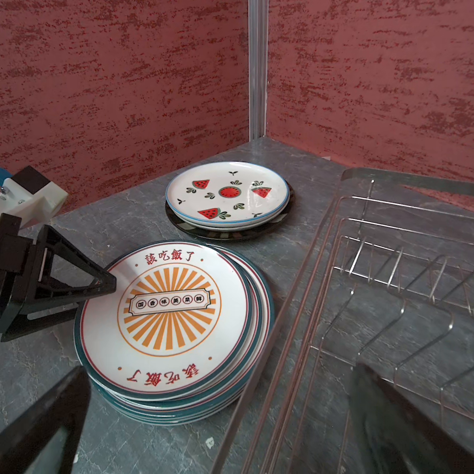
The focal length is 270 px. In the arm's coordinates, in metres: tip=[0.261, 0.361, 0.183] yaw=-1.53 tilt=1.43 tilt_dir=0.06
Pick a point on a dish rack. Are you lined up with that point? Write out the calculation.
Dish rack: at (431, 292)
Where the gripper would land if lowered vertically: (225, 453)
Error right in the picture ≈ 0.240 m
Error up in the picture ≈ 0.165 m
Picture right, in the arm's axes = (cos(yaw), sin(yaw)) = (cos(-1.53), sin(-1.53)) = (0.041, -0.999)
Picture up, in the arm's axes = (-sin(yaw), cos(yaw)) = (0.999, 0.041)
Move = error right × picture right + error up × picture up = 0.240 × (0.041, -0.999) + 0.165 × (0.999, 0.041) = (0.175, -0.233) m
New position = tip + move = (0.261, 0.361) + (0.175, -0.233) = (0.436, 0.128) m
Distance to move = √(0.175² + (-0.233)²) = 0.291 m
Lined up (within 0.02 m)? 0.291 ≥ 0.02, so no
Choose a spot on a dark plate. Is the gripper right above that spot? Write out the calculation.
Dark plate: at (265, 228)
Where the gripper would land if lowered vertically: (225, 453)
Error right in the picture ≈ 0.064 m
Error up in the picture ≈ 0.276 m
Picture right, in the arm's axes = (cos(yaw), sin(yaw)) = (cos(-1.53), sin(-1.53)) = (0.041, -0.999)
Picture up, in the arm's axes = (-sin(yaw), cos(yaw)) = (0.999, 0.041)
Move = error right × picture right + error up × picture up = 0.064 × (0.041, -0.999) + 0.276 × (0.999, 0.041) = (0.278, -0.053) m
New position = tip + move = (0.261, 0.361) + (0.278, -0.053) = (0.539, 0.308) m
Distance to move = √(0.278² + (-0.053)²) = 0.283 m
Lined up (within 0.02 m)? 0.283 ≥ 0.02, so no
